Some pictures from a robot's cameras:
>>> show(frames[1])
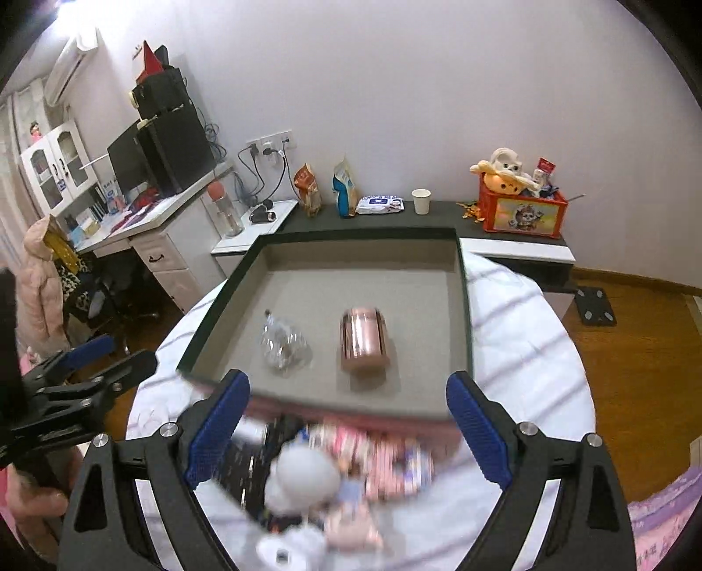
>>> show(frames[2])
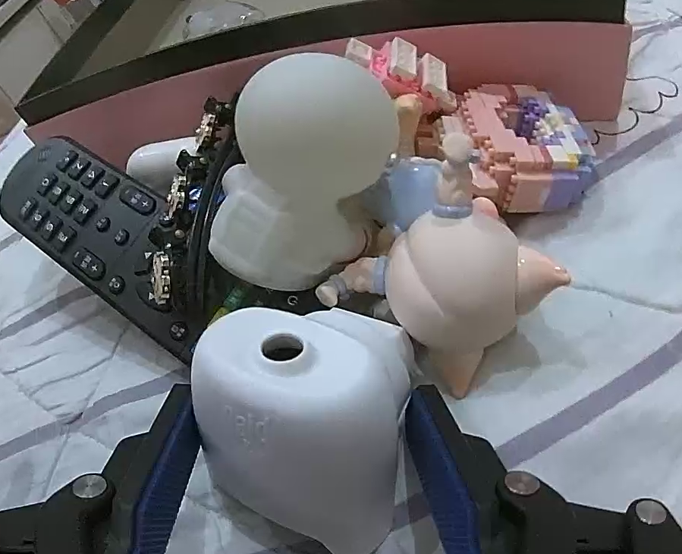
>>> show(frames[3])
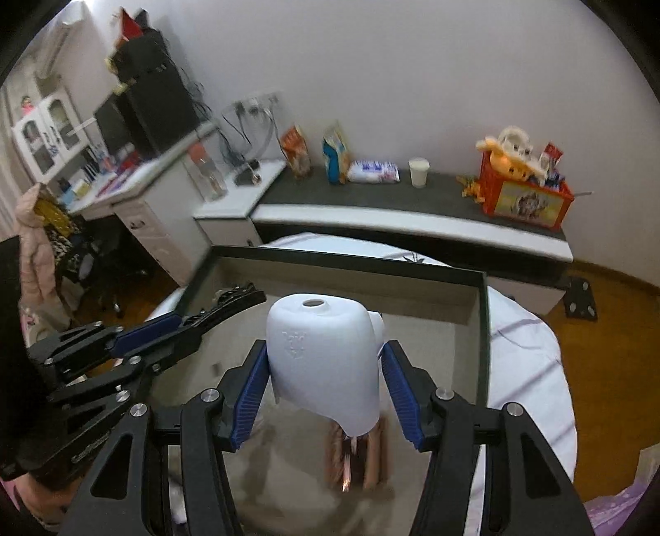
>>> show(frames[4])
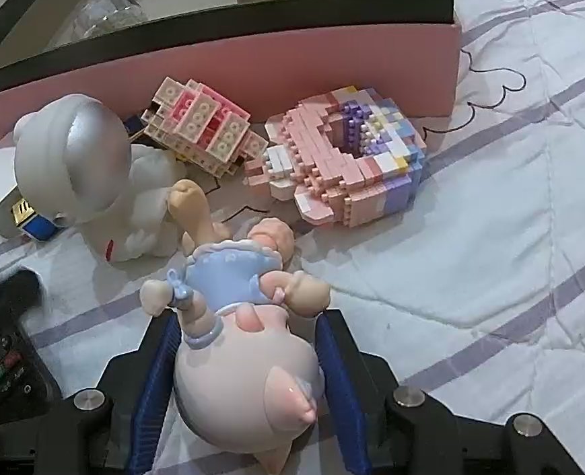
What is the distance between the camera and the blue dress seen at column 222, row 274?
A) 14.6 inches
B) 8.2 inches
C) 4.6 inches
C) 4.6 inches

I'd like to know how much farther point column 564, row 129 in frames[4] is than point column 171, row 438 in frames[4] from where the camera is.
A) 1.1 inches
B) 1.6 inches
A) 1.1 inches

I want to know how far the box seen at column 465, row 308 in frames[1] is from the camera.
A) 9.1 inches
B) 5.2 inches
A) 9.1 inches

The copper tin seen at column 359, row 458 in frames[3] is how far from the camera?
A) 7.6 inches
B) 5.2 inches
B) 5.2 inches

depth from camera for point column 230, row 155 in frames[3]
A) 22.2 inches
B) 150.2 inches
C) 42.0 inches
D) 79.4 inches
C) 42.0 inches

